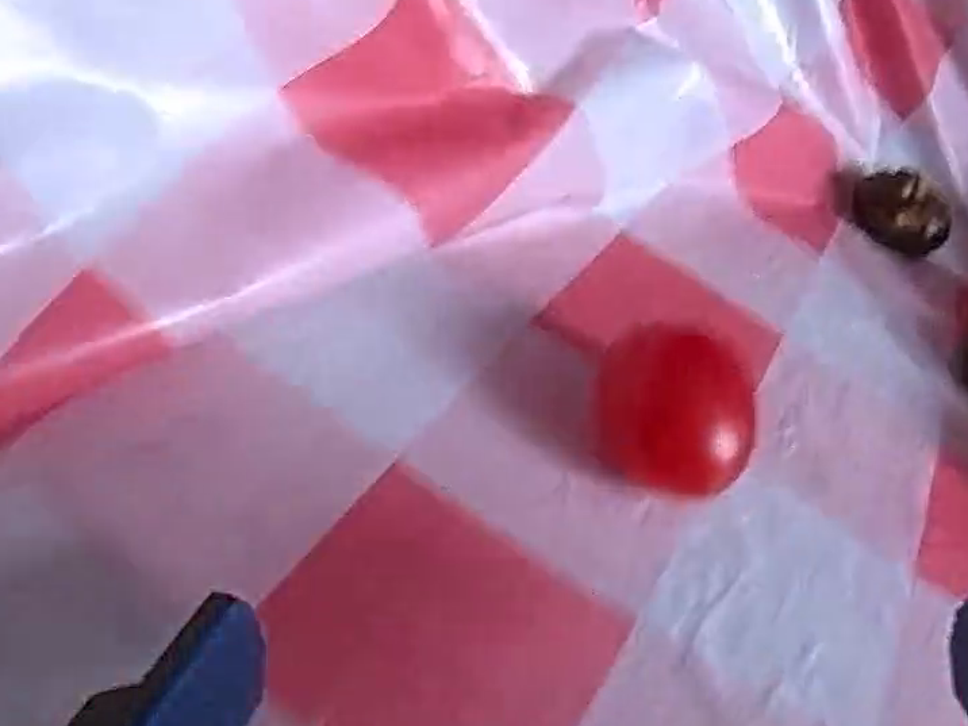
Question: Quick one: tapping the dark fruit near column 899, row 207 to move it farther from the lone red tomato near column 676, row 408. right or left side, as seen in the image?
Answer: Left.

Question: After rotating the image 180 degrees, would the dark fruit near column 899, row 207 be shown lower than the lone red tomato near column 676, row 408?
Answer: Yes.

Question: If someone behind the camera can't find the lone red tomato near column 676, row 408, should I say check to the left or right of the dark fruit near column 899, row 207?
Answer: Left.

